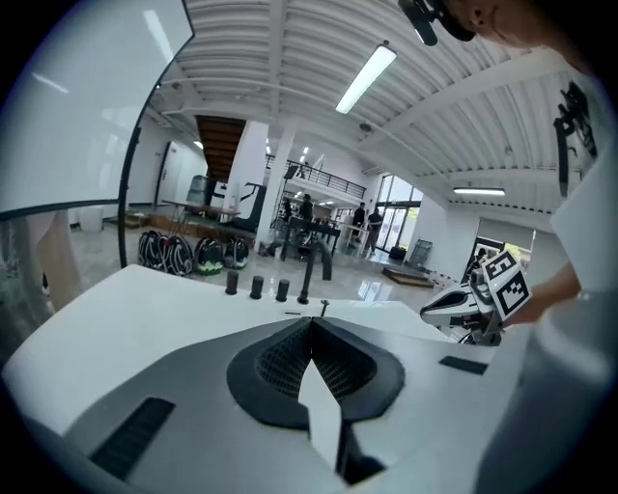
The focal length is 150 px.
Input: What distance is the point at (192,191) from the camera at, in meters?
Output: 3.205 meters
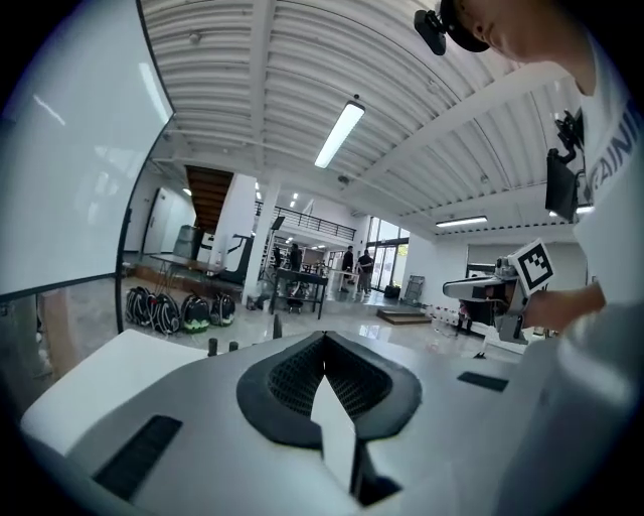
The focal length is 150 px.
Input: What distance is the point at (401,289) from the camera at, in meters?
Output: 5.611 meters
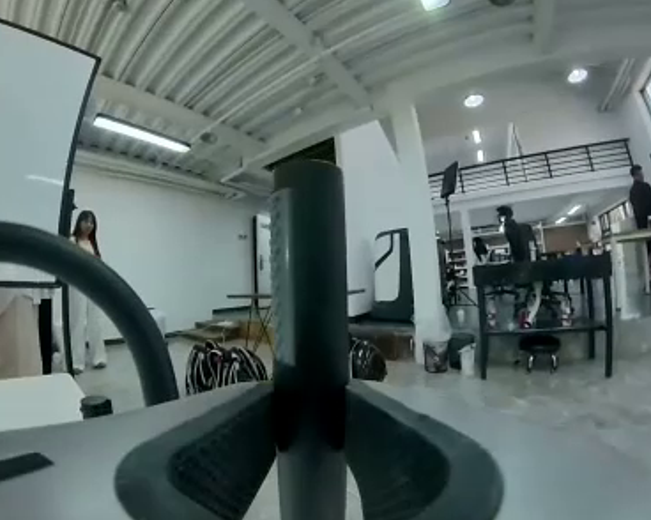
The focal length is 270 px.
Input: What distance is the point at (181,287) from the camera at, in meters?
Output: 4.226 meters
